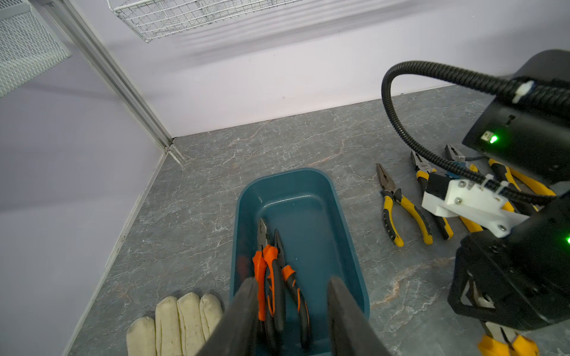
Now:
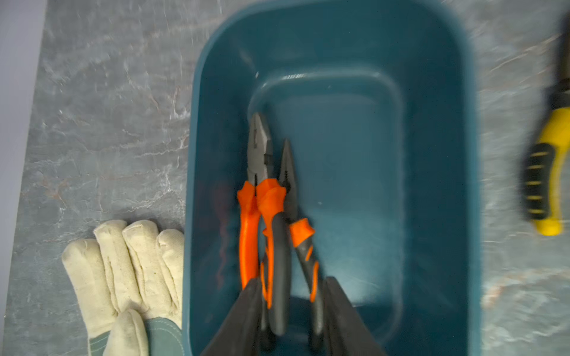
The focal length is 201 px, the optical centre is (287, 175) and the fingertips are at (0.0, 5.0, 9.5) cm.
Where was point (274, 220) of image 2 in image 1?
[273, 263]
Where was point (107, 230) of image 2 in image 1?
[168, 301]
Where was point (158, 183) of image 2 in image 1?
[202, 269]
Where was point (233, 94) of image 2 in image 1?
[249, 213]
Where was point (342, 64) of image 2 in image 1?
[297, 194]
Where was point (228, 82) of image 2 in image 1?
[248, 205]
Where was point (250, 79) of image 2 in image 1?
[258, 205]
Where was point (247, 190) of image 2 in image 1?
[257, 255]
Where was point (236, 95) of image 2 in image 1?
[250, 213]
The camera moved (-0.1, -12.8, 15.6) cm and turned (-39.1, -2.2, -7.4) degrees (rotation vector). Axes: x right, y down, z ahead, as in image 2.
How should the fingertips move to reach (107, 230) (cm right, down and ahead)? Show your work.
Same point in image 1: (168, 301)
Lens distortion: small, but non-square pixels can throw off triangulation
Estimated depth ≈ 19.6 cm
Right of the camera ≈ -17.6 cm
Down from the camera ≈ 5.1 cm
Offset = (right, down, depth) - fingertips = (-17.6, 5.1, 19.6) - (0.0, 5.0, 9.5) = (-17.6, 0.1, 10.1) cm
Between the fingers? no
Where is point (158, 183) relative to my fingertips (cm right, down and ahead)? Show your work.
Same point in image 1: (202, 269)
Lens distortion: small, but non-square pixels can throw off triangulation
Estimated depth ≈ 21.2 cm
Right of the camera = (x - centre x) · depth / focal length = (158 - 287) · 21.2 / 201 = -13.6 cm
Down from the camera = (y - centre y) · depth / focal length = (183 - 175) · 21.2 / 201 = 0.8 cm
Offset = (right, down, depth) - fingertips = (-13.6, 0.8, 21.2) - (0.0, 5.0, 9.5) = (-13.6, -4.2, 11.7) cm
Between the fingers? no
